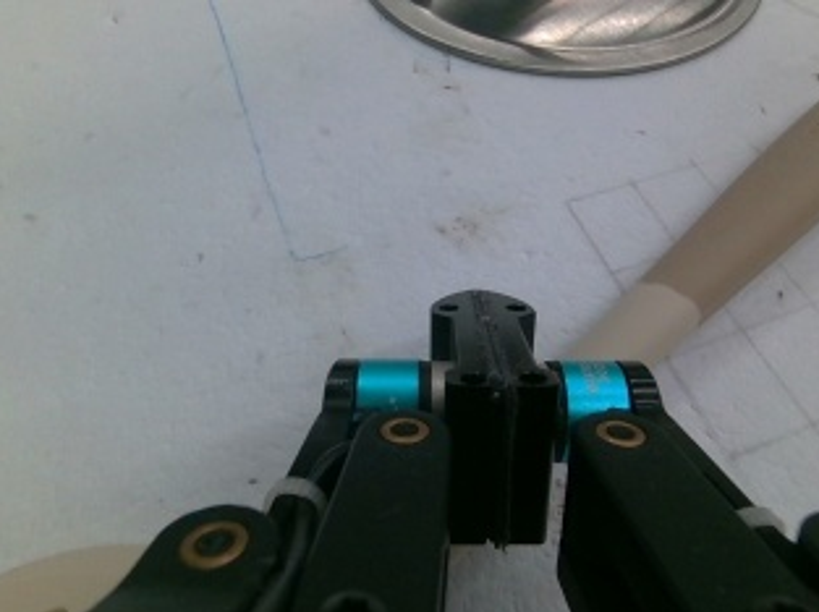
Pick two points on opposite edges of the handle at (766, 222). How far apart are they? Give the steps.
Physical span: about 2.0 cm
Opposite edges: (732, 184), (788, 247)
Span in pixels = sqrt((788 - 732)^2 + (247 - 184)^2) = 84 px
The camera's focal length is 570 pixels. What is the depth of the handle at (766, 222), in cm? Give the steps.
Depth = focal length * physical span / span in pixels = 570 * 2.0 / 84 = 13.6 cm
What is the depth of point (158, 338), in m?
0.127
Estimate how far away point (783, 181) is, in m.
0.132
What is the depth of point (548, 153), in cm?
15.7
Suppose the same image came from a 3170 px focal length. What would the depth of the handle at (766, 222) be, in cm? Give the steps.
Depth = focal length * physical span / span in pixels = 3170 * 2.0 / 84 = 75.5 cm
